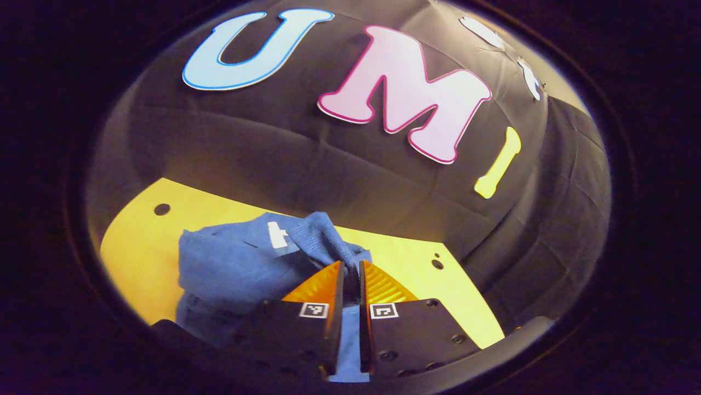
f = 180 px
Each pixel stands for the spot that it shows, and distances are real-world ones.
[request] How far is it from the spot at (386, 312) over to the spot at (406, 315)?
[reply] 0.9 cm
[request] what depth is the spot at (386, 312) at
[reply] 6.2 cm
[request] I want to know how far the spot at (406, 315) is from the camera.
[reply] 5.8 cm
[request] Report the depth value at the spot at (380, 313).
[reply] 6.2 cm
